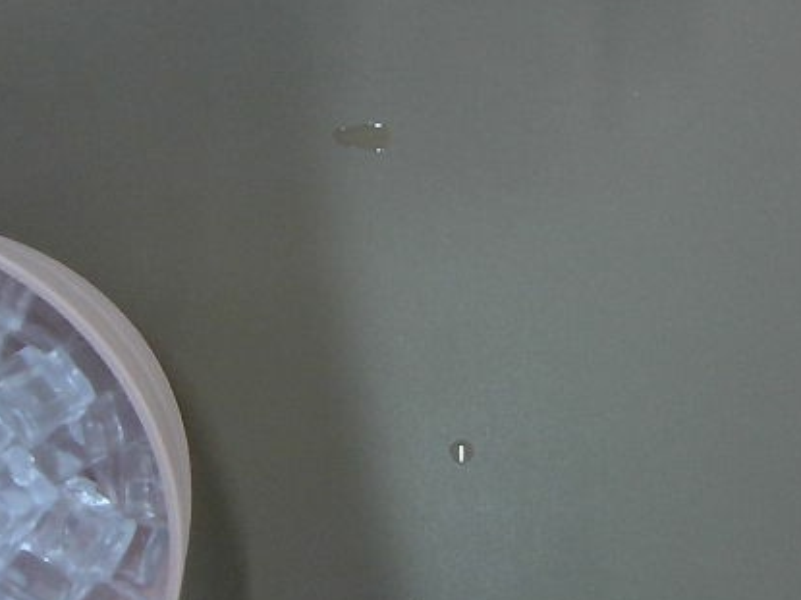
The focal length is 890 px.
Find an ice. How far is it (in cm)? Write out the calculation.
Location: (45, 392)
Endpoints: (6, 414), (74, 366)
Apparent span = sqrt((74 - 6)^2 + (414 - 366)^2) = 83 px
Actual span: about 2.8 cm
Distance from the camera = focal length * actual span / apparent span = 890 * 2.8 / 83 = 30.0 cm
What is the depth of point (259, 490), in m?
0.371
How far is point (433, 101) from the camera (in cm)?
35.8
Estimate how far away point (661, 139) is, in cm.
36.1
